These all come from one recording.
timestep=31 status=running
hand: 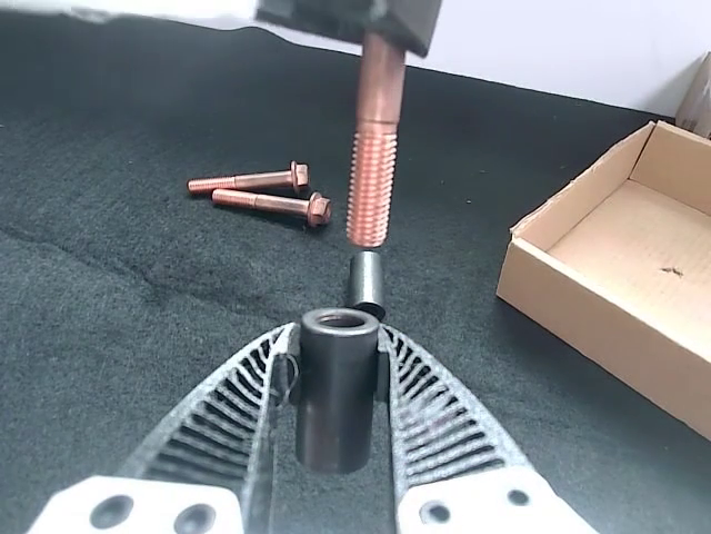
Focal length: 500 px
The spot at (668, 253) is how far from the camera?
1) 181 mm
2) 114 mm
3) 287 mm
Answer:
3) 287 mm
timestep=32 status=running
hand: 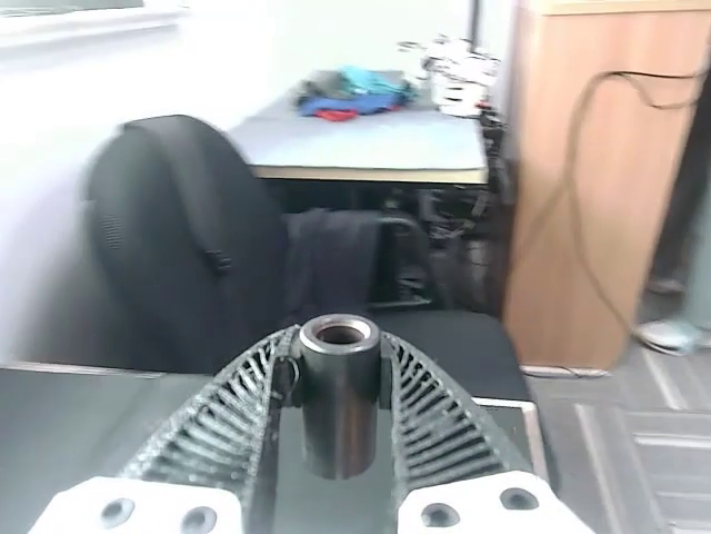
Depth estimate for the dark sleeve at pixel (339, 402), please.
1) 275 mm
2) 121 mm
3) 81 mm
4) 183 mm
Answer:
2) 121 mm
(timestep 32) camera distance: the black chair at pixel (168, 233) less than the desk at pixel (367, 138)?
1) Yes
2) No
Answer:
1) Yes
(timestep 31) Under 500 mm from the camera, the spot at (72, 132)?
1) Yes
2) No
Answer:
1) Yes
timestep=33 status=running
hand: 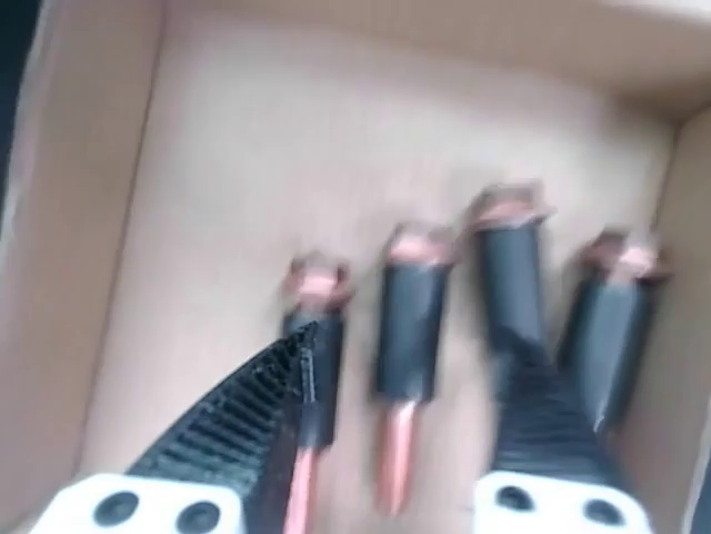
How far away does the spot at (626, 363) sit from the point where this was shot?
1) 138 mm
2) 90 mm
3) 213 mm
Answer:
1) 138 mm
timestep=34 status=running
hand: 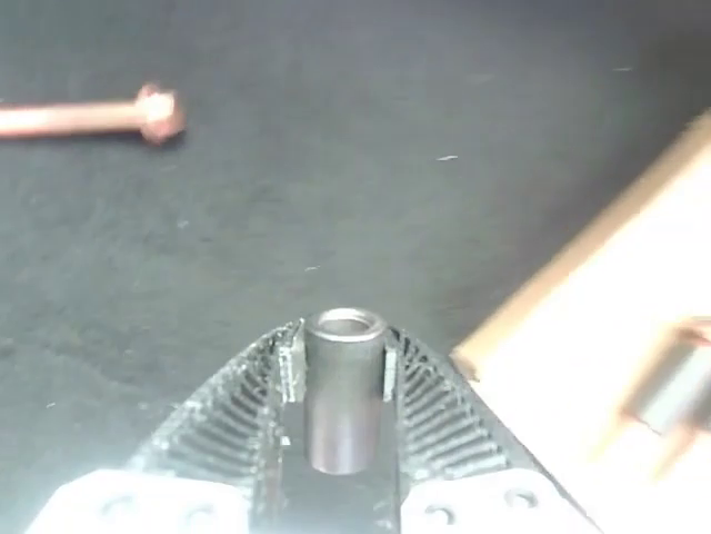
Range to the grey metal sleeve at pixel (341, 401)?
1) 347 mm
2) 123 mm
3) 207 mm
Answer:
2) 123 mm
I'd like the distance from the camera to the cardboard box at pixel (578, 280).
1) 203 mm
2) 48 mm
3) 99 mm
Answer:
1) 203 mm
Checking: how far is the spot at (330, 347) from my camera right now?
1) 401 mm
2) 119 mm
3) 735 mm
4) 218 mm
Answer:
2) 119 mm
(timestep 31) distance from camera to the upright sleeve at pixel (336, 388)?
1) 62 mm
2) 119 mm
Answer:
2) 119 mm
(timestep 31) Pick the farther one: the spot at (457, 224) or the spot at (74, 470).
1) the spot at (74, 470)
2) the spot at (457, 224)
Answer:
2) the spot at (457, 224)
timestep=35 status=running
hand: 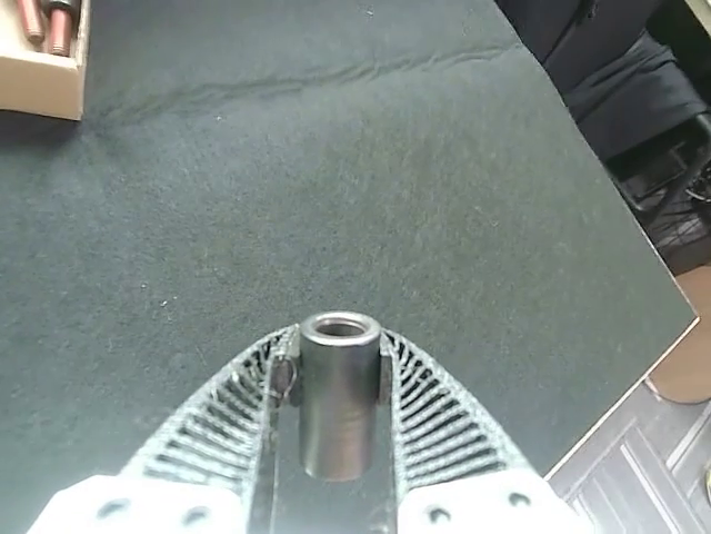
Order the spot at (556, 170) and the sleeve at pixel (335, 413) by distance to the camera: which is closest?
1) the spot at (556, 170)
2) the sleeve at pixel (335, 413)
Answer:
2) the sleeve at pixel (335, 413)
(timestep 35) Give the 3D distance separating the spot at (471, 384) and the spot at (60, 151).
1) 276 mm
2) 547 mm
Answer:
1) 276 mm
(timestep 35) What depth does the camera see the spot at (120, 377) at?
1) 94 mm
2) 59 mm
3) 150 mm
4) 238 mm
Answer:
4) 238 mm
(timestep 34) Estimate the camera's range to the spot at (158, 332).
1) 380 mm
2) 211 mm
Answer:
2) 211 mm
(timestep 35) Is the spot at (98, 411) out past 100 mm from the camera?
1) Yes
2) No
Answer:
1) Yes
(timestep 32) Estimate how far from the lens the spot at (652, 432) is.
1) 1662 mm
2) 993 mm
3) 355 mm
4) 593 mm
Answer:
2) 993 mm
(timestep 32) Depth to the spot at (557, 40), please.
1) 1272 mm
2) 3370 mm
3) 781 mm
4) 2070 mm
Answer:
3) 781 mm
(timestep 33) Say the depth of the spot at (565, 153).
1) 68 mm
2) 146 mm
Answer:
2) 146 mm
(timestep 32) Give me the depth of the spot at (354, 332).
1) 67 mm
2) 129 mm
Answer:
2) 129 mm
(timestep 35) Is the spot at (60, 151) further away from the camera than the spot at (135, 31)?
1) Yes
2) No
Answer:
2) No
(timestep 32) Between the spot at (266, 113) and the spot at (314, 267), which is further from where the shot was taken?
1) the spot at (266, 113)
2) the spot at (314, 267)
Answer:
1) the spot at (266, 113)
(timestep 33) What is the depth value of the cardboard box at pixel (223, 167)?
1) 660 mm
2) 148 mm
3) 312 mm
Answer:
2) 148 mm
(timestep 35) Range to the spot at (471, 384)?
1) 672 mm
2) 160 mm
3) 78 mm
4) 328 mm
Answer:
4) 328 mm
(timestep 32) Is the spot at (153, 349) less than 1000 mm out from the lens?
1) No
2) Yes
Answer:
2) Yes
